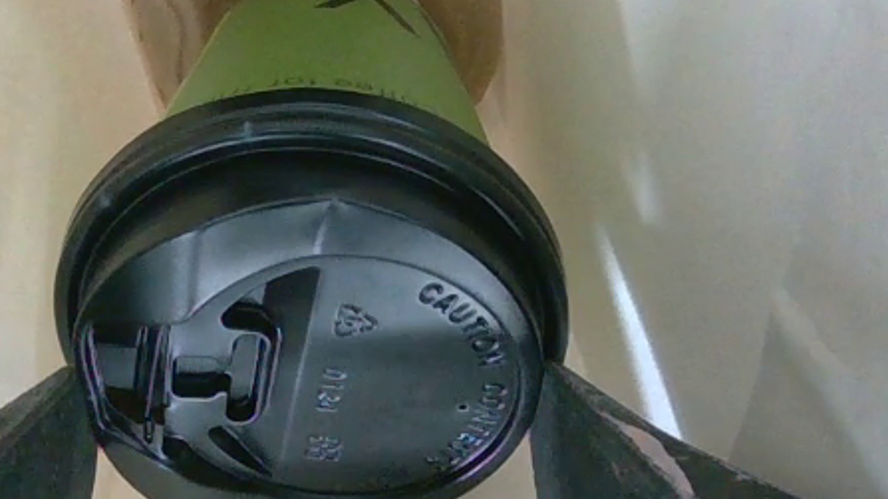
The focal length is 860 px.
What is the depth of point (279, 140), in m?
0.123
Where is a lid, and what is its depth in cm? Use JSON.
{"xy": [308, 285], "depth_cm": 12.6}
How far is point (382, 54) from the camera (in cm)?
15.2
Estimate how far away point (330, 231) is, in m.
0.119
